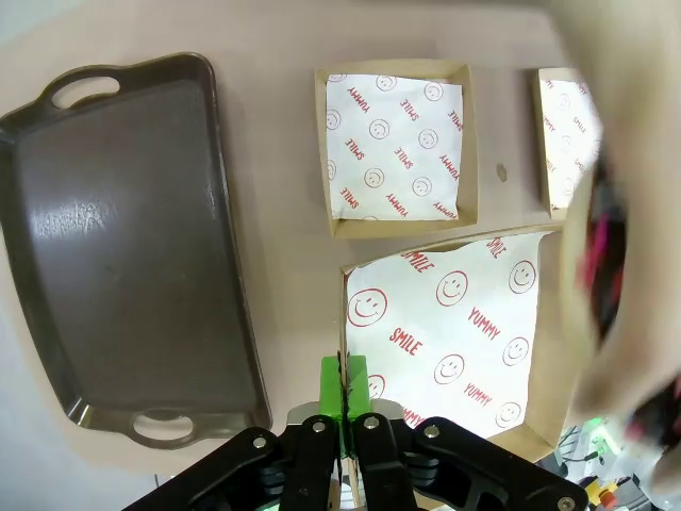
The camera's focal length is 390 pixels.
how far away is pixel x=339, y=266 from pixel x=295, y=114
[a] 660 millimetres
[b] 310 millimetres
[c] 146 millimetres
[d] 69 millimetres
[c] 146 millimetres
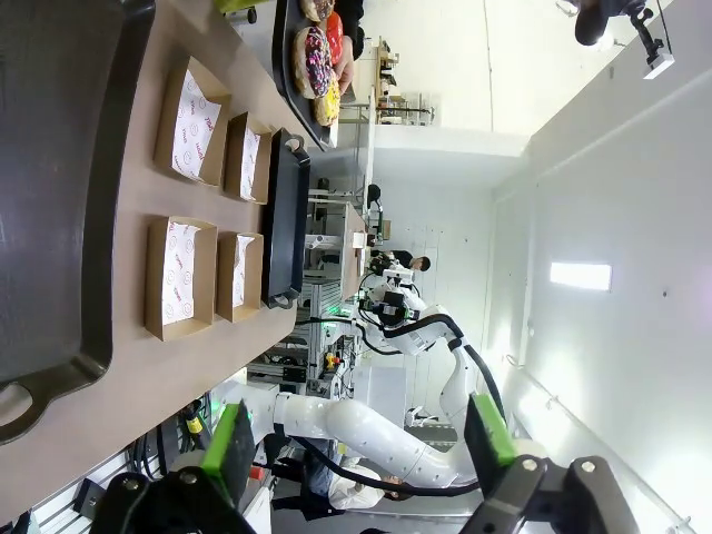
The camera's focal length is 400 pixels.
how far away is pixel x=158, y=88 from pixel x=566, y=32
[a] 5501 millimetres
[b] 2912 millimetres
[a] 5501 millimetres
